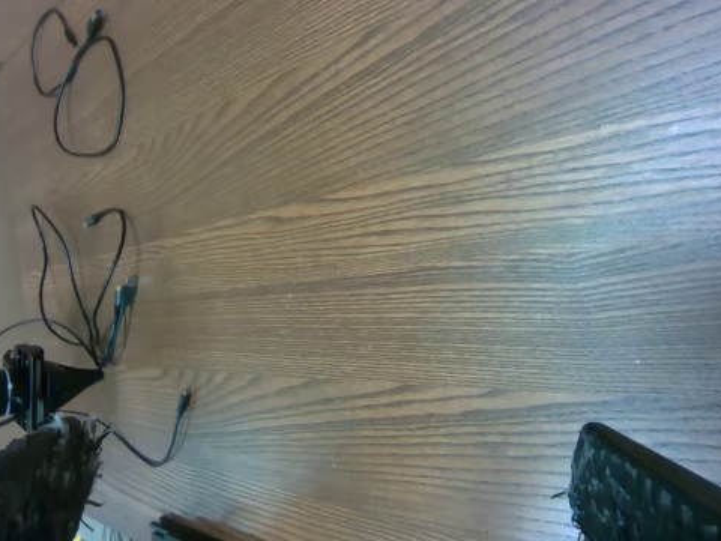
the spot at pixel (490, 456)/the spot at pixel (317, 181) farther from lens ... the spot at pixel (317, 181)
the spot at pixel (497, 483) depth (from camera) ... 14 inches
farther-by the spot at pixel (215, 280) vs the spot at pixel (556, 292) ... 8 inches
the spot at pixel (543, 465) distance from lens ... 13 inches
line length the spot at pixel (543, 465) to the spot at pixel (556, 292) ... 5 inches
